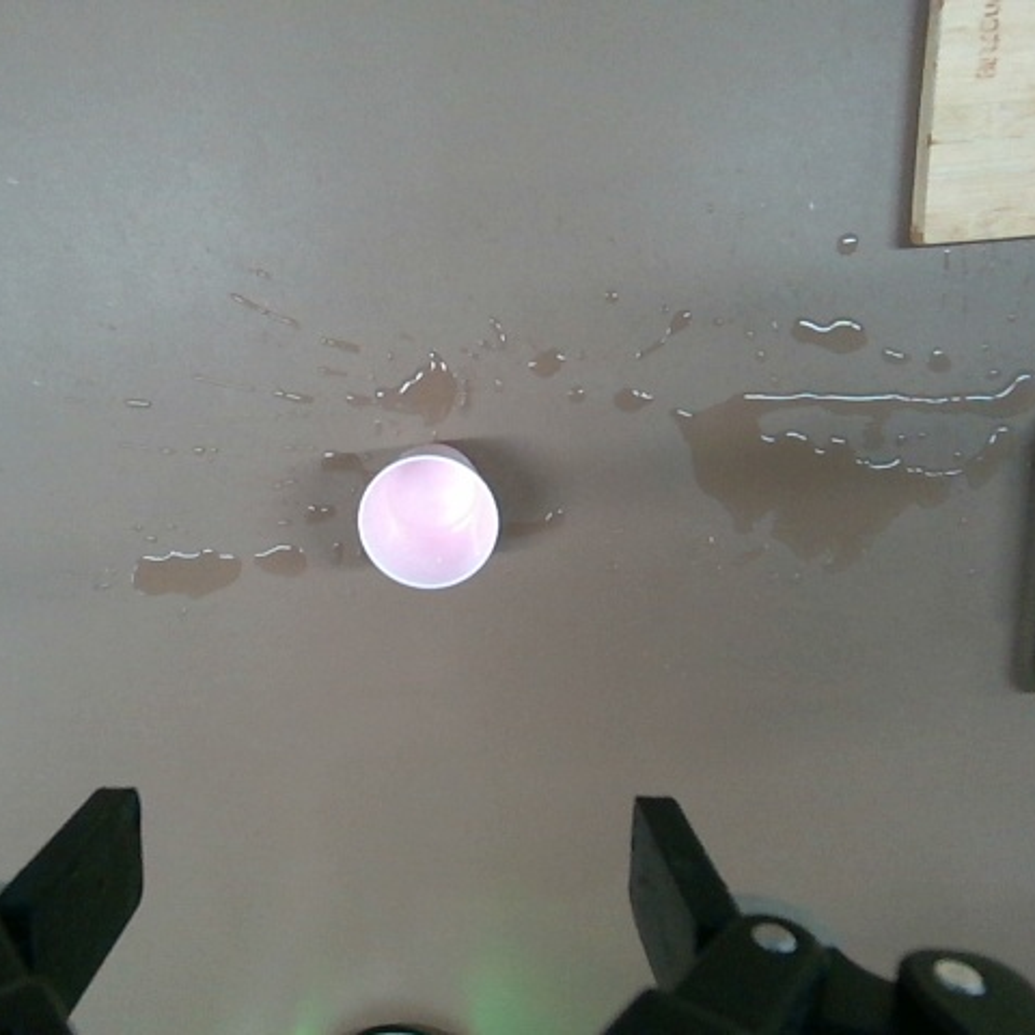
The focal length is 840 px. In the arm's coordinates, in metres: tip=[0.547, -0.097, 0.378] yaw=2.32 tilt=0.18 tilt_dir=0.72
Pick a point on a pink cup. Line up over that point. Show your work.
Pink cup: at (432, 518)
Where the gripper would land: (425, 486)
Gap right in the picture: about 0.004 m
Gap up in the picture: about -0.024 m
Picture right, in the arm's axes = (cos(yaw), sin(yaw)) = (cos(2.32), sin(2.32)) = (-0.681, 0.732)
Picture up, in the arm's axes = (-sin(yaw), cos(yaw)) = (-0.732, -0.681)
Move = gap right * picture right + gap up * picture up = 0.004 * (-0.681, 0.732) + (-0.024) * (-0.732, -0.681) = (0.015, 0.019) m
Goal = tip + move = (0.547, -0.097) + (0.015, 0.019) = (0.562, -0.078) m
Length of the move = sqrt(0.015^2 + 0.019^2) = 0.024 m
Lined up to begin with (within 0.02 m)? 0.024 >= 0.02, so no
